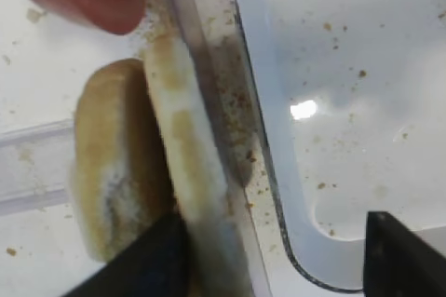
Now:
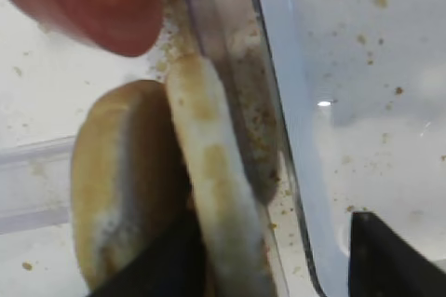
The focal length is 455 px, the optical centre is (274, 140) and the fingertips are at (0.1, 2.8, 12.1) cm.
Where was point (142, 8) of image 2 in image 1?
out of view
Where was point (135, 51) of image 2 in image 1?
[121, 30]
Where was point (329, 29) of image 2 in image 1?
[298, 17]
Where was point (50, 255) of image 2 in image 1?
[35, 240]
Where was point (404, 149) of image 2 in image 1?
[369, 128]
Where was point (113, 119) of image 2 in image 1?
[111, 88]
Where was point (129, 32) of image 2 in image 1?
[116, 11]
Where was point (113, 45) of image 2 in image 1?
[101, 22]
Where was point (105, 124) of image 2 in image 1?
[104, 93]
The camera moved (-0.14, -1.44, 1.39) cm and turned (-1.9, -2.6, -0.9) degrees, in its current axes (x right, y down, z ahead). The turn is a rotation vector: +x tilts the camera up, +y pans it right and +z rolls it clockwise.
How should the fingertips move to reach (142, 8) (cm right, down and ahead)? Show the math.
In image 1: out of view, so can't triangulate
Estimated depth ≈ 13.1 cm
Right of the camera = (x - centre x) × depth / focal length = (142 - 274) × 13.1 / 455 = -3.8 cm
Down from the camera = (y - centre y) × depth / focal length = (8 - 140) × 13.1 / 455 = -3.8 cm
From the fingertips = (right, down, depth) - fingertips = (-3.8, -3.8, 13.1) - (0.1, 2.8, 12.1) = (-3.9, -6.6, 1.0) cm
Would closing now pinch that exact spot? no
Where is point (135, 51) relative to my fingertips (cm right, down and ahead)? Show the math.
In image 1: (121, 30)
Lens distortion: small
Corrected for the turn = (121, 30) rotated by (1.9, 2.6, 0.9) degrees = (144, 13)
Disparity in y = 13 - 51 = -38 px
Pixels from centre = 13 - 140 = -127 px
Depth = (focal length × move down - pixels from centre × move ahead) / disparity = (455 × (-1.44) - (-127) × 1.39) / (-38) = (-655.2 - (-176.53)) / (-38) = -478.67 / (-38) = 12.6 cm
Right of the camera = (x - centre x) × depth / focal length = (135 - 274) × 12.6 / 455 = -3.8 cm
Down from the camera = (y - centre y) × depth / focal length = (51 - 140) × 12.6 / 455 = -2.5 cm
From the fingertips = (right, down, depth) - fingertips = (-3.8, -2.5, 12.6) - (0.1, 2.8, 12.1) = (-3.9, -5.3, 0.5) cm
Would closing now pinch that exact spot? no
